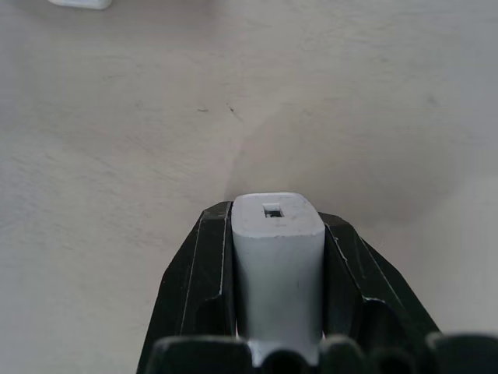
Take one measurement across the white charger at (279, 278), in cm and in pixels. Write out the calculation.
Actual size ≈ 2.0 cm
Opposite edges: (237, 280), (321, 277)
Size in pixels = sqrt((321 - 237)^2 + (280 - 277)^2) = 84 px
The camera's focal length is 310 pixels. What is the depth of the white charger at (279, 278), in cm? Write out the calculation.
Depth = focal length * actual size / size in pixels = 310 * 2.0 / 84 = 7.4 cm
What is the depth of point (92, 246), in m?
0.11
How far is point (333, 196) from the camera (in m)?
0.10
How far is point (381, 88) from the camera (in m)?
0.09
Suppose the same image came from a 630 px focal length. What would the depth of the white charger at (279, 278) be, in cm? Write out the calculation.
Depth = focal length * actual size / size in pixels = 630 * 2.0 / 84 = 15.0 cm
